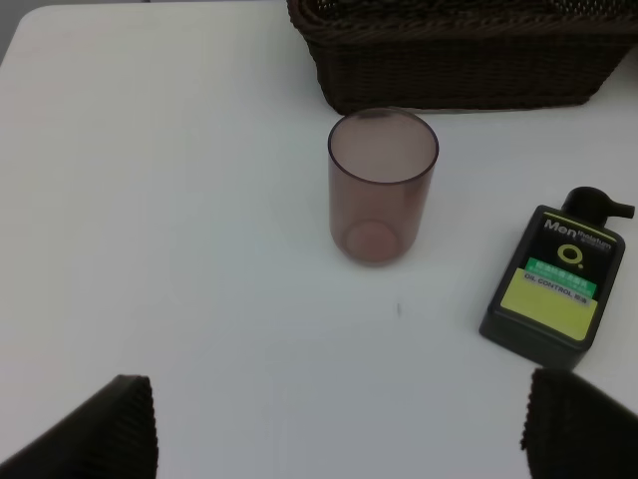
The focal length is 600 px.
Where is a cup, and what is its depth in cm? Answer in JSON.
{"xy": [383, 185], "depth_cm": 36.5}
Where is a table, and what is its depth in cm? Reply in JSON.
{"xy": [179, 248], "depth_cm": 46.2}
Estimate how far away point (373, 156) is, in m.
0.42
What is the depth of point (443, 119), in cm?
55.1
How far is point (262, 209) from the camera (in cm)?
48.7
